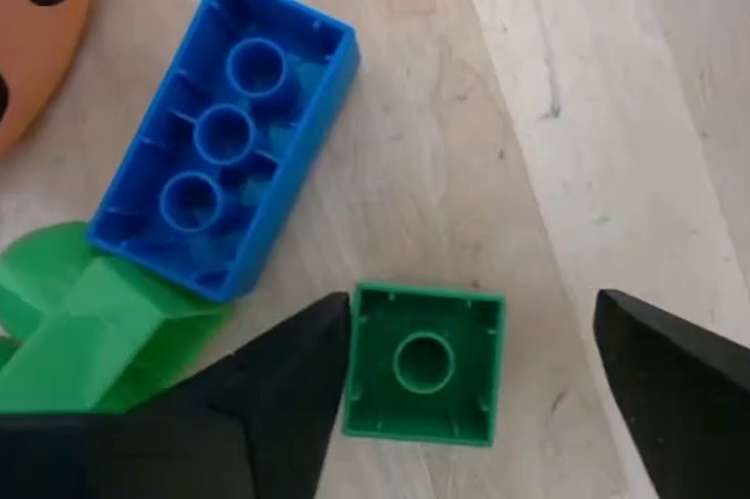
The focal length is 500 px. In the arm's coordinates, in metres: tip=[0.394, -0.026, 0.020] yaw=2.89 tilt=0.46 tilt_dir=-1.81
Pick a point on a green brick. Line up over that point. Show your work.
Green brick: pixel (453, 321)
Spot straight below the gripper: (469, 307)
Error right in the image ~ -0.004 m
Error up in the image ~ -0.003 m
Image right, in the arm's axes = (cos(yaw), sin(yaw)) = (cos(2.89), sin(2.89)) = (-0.969, 0.249)
Image up, in the arm's axes = (-sin(yaw), cos(yaw)) = (-0.249, -0.969)
Move = error right * image right + error up * image up = -0.004 * (-0.969, 0.249) + (-0.003) * (-0.249, -0.969) = (0.005, 0.002) m
Target = tip + move = (0.394, -0.026) + (0.005, 0.002) = (0.399, -0.024) m
Distance to move = sqrt(0.005**2 + 0.002**2) = 0.005 m
Lined up to begin with (within 0.02 m)? 0.005 < 0.02, so yes
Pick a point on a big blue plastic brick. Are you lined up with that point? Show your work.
Big blue plastic brick: pixel (190, 219)
Spot straight below the gripper: (469, 307)
Error right in the image ~ -0.062 m
Error up in the image ~ 0.019 m
Image right, in the arm's axes = (cos(yaw), sin(yaw)) = (cos(2.89), sin(2.89)) = (-0.969, 0.249)
Image up, in the arm's axes = (-sin(yaw), cos(yaw)) = (-0.249, -0.969)
Move = error right * image right + error up * image up = -0.062 * (-0.969, 0.249) + 0.019 * (-0.249, -0.969) = (0.055, -0.034) m
Target = tip + move = (0.394, -0.026) + (0.055, -0.034) = (0.449, -0.060) m
Distance to move = sqrt(0.055**2 + (-0.034)**2) = 0.065 m
Lined up (within 0.02 m)? 0.065 >= 0.02, so no
